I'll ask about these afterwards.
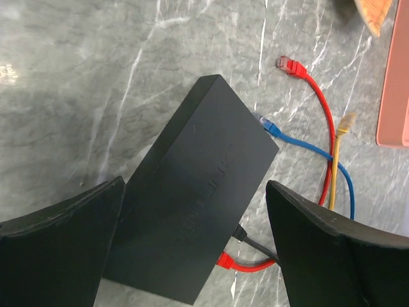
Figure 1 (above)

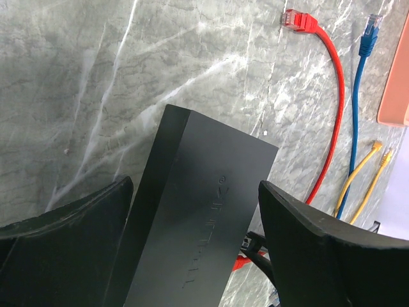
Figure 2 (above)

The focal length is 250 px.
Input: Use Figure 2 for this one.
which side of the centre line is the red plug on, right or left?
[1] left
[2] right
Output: [2]
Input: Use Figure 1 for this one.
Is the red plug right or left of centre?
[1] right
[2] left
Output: [1]
